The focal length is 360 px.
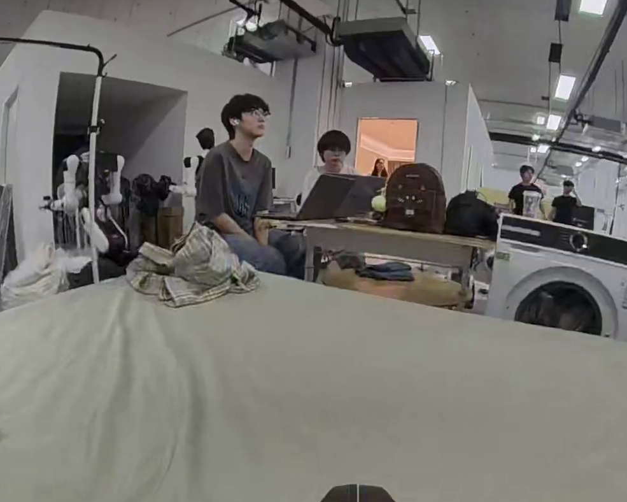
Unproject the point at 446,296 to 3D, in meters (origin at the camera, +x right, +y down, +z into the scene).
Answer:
(0.617, 0.199, 1.596)

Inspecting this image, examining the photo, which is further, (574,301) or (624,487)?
(574,301)

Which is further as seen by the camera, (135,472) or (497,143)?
(497,143)

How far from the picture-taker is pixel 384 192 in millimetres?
1378

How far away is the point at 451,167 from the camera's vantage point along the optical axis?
5.836m

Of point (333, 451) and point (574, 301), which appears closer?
point (333, 451)

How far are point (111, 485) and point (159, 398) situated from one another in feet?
0.522

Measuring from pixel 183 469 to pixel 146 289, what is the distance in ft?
2.244

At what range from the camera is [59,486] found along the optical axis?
24.5 cm

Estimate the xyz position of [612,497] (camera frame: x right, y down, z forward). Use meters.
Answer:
(0.306, 0.236, 0.219)

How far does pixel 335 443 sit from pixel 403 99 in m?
6.575

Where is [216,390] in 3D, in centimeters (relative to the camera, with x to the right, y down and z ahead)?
(-13.4, 18.0, 44.8)

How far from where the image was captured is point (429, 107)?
5858 mm

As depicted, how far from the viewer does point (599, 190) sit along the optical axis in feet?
19.293

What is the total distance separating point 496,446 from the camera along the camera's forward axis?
1.082 feet

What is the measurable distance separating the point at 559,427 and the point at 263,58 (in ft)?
22.603

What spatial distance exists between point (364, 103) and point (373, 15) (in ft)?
5.698

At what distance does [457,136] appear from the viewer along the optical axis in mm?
5736

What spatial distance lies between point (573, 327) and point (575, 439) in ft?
3.299

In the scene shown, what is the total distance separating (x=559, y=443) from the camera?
323 mm

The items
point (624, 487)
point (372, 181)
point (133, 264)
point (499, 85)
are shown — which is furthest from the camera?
point (499, 85)

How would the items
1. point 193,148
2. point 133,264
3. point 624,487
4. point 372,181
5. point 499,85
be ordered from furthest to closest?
1. point 499,85
2. point 193,148
3. point 372,181
4. point 133,264
5. point 624,487

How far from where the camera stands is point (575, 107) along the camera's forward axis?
5909mm
